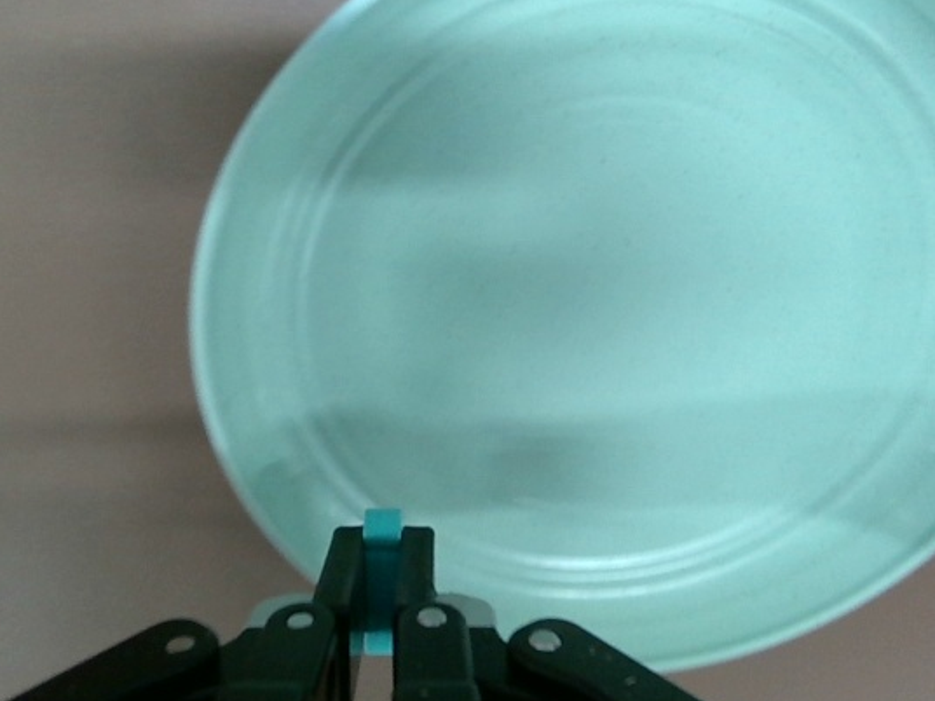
Query: depth of the green plate at pixel (x=586, y=267)
[A] 10.0 cm [B] 16.4 cm [C] 6.1 cm [D] 26.8 cm
Result: B
Query: left or right of the gripper, the green plate at pixel (x=586, y=267)?
[A] left [B] right
Result: B
Query: What vertical correction in the tool frame aligns the tool tip with the green plate at pixel (x=586, y=267)?
[A] up by 7.2 cm [B] down by 7.2 cm
Result: A
